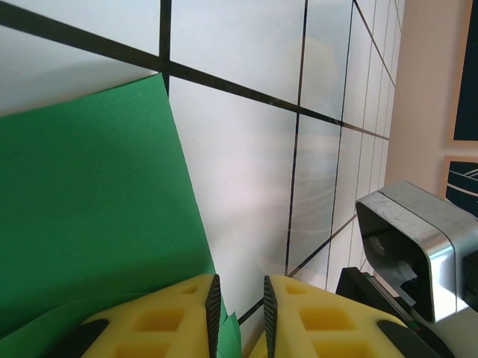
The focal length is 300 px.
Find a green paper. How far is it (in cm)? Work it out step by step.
Location: (100, 219)
Edge pixels: (53, 105), (105, 295)
Apparent size = √((105 − 53)² + (295 − 105)²) = 197 px
Actual size ≈ 4.4 cm
Distance = focal length × actual size ÷ apparent size = 300 × 4.4 ÷ 197 = 6.7 cm
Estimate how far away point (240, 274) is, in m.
0.130
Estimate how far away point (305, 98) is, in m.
0.171
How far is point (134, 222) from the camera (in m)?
0.075
